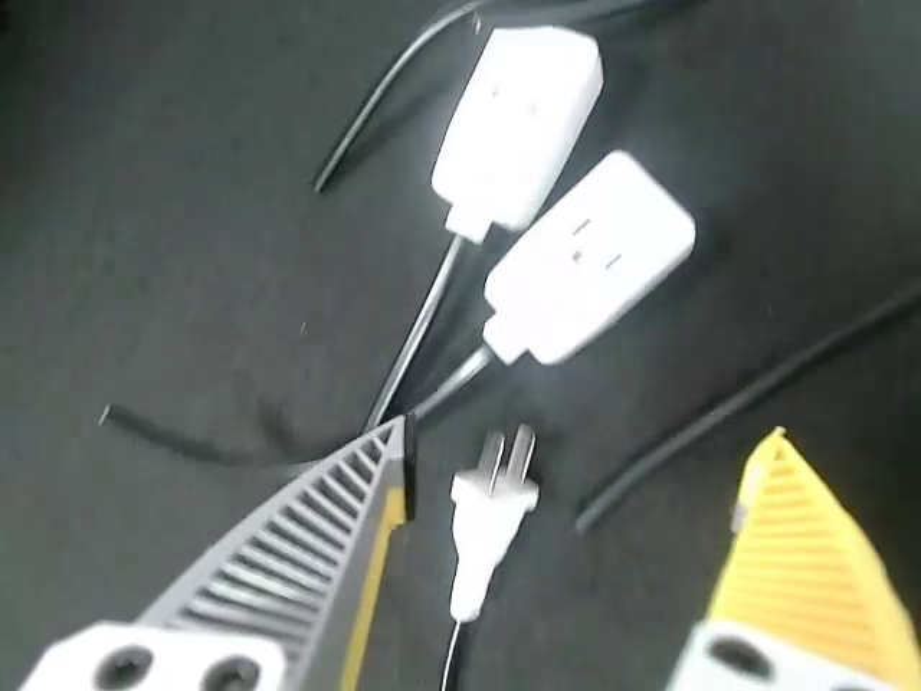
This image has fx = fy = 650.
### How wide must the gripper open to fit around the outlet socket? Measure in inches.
1.2

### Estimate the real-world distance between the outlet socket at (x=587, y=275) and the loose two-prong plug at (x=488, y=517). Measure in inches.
2.7

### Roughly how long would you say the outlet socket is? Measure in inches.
2.3

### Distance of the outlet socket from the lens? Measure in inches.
6.4

